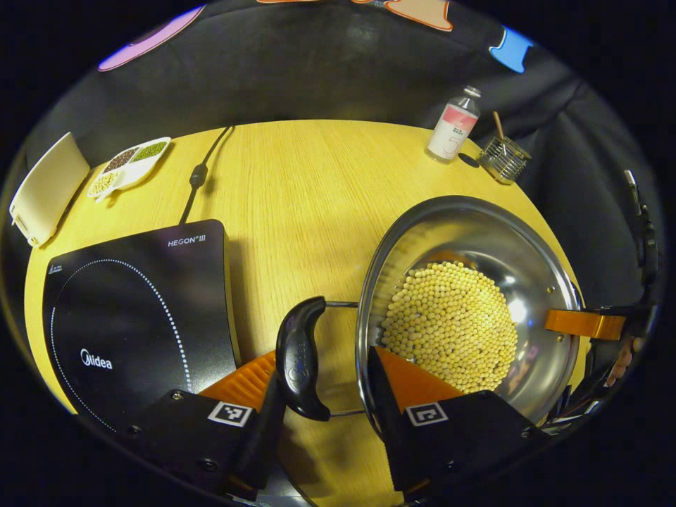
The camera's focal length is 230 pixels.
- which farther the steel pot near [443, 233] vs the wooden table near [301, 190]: wooden table
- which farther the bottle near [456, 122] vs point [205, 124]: point [205, 124]
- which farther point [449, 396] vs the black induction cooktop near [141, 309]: black induction cooktop near [141, 309]
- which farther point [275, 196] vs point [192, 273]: point [275, 196]
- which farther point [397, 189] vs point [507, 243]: point [397, 189]
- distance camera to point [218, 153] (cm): 28
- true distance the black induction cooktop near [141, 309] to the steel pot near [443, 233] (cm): 25
